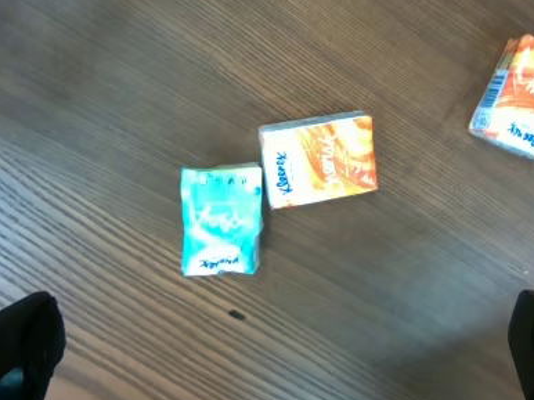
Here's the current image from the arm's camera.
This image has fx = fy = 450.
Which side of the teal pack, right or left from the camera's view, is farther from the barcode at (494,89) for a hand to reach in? Left.
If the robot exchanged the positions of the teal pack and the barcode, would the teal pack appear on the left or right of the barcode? Right.
